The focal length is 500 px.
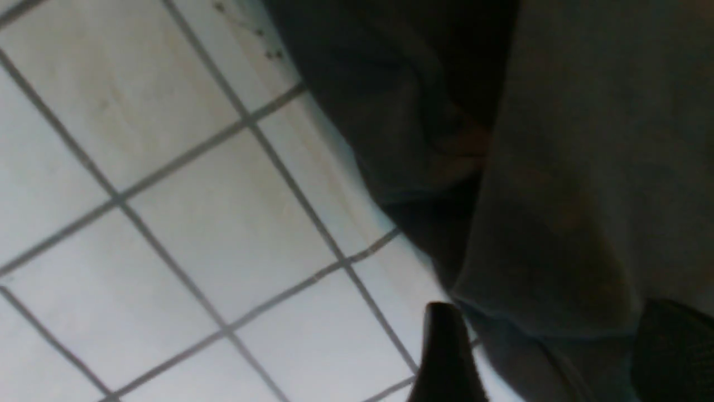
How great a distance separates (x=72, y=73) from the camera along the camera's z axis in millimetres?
122

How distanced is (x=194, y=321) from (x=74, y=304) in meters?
0.03

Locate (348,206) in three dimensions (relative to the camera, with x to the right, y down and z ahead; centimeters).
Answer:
(-0.5, -0.1, 14.2)

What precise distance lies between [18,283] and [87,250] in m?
0.02

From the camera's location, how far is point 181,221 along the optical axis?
0.14 m

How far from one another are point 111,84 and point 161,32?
0.02m

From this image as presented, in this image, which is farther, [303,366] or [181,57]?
[303,366]

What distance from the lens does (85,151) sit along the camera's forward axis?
0.419 feet

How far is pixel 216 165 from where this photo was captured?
0.13m

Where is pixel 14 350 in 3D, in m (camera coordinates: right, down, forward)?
(-0.098, 0.039, 0.141)

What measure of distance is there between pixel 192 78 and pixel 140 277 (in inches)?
2.21

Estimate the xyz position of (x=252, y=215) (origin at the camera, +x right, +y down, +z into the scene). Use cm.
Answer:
(-3.1, 0.1, 13.9)

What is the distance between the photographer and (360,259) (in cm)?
14.7

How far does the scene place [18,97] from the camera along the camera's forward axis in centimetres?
12.2

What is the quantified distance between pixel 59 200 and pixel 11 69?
0.03 meters

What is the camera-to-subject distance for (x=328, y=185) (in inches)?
5.48

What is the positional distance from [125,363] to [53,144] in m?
0.07

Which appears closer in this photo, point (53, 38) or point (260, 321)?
point (53, 38)

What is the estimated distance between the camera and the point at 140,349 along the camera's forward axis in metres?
0.15

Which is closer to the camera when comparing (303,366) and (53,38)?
(53,38)

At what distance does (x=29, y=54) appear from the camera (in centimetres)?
12.0
